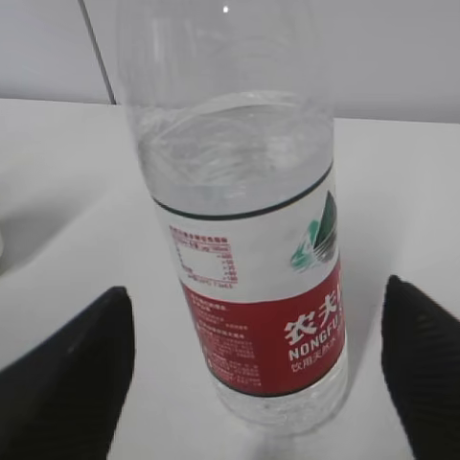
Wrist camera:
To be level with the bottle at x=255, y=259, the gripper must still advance 1 in.
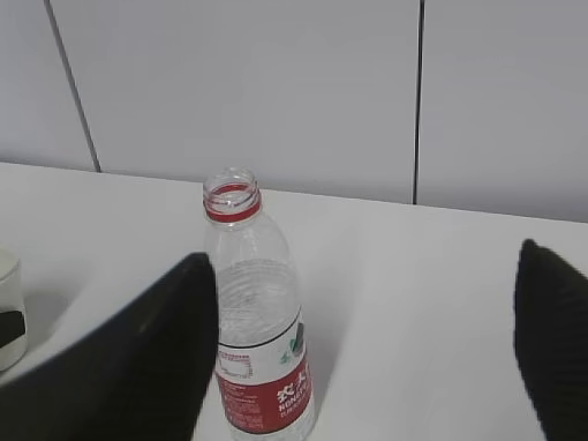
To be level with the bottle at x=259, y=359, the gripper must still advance 7 in.
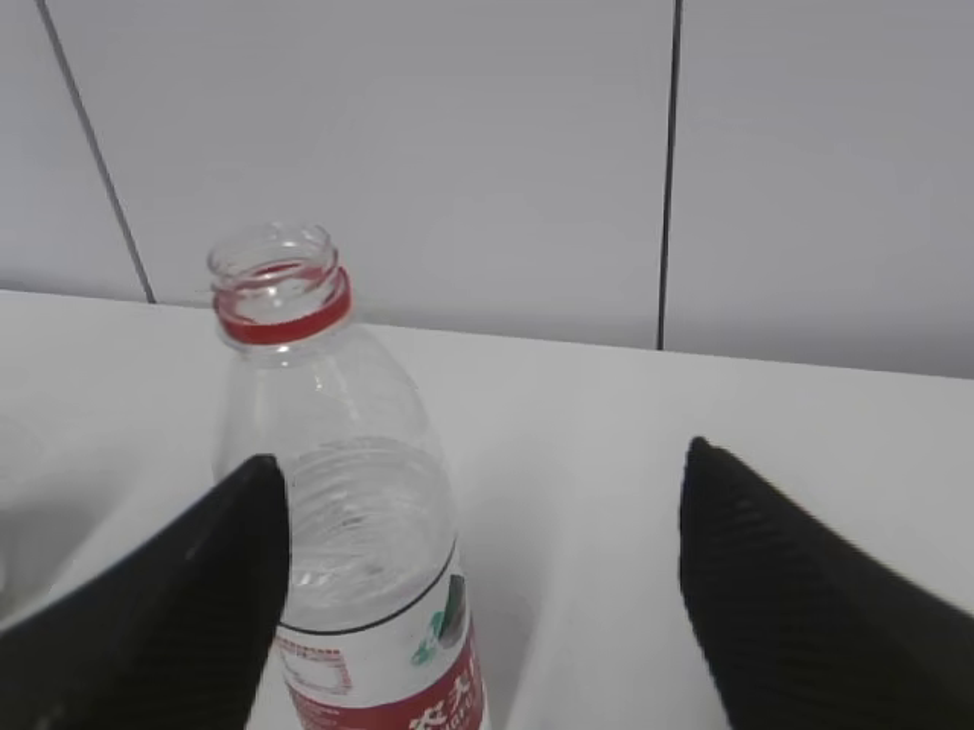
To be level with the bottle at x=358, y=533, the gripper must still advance 2 in.
